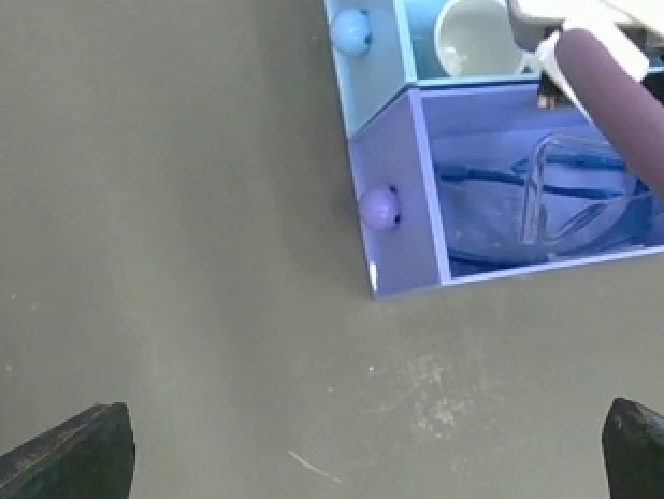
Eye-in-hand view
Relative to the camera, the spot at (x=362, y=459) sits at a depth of 367 millimetres.
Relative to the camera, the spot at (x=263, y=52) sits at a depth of 385 millimetres.
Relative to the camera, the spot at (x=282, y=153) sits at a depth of 380 millimetres.
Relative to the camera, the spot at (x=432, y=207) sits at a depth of 312 millimetres.
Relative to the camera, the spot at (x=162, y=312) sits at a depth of 353 millimetres.
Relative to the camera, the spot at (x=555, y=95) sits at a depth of 206 millimetres.
